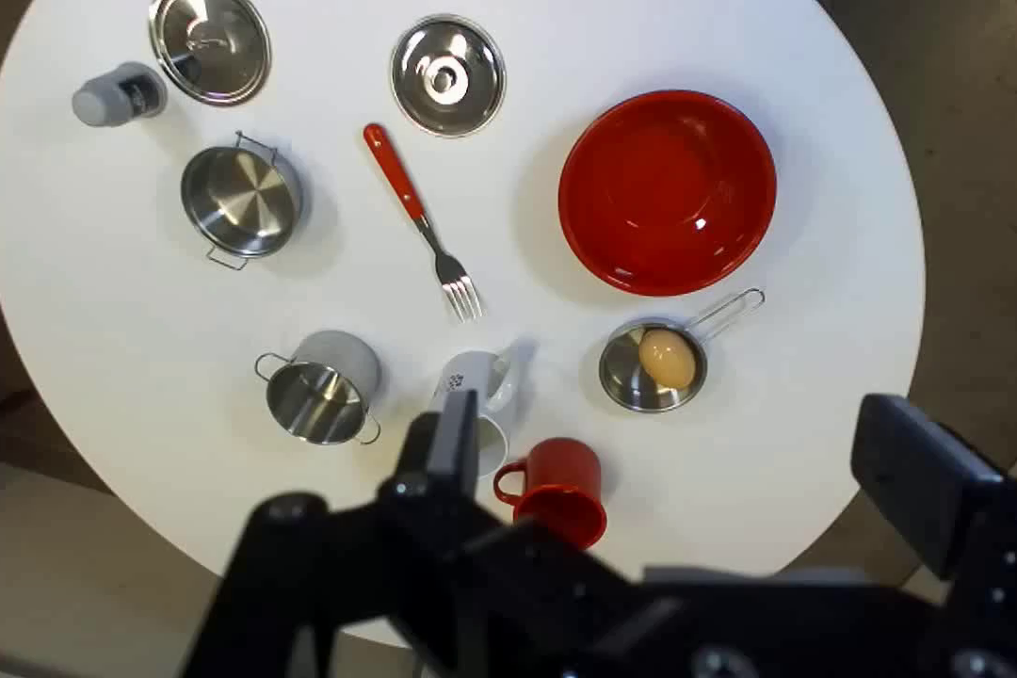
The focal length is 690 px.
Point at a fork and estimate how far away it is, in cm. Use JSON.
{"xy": [451, 274], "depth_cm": 62.9}
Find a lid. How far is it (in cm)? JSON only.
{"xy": [208, 34], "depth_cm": 55.3}
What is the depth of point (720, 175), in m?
0.541
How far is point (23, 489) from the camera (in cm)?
164.7
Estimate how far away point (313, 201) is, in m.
0.617
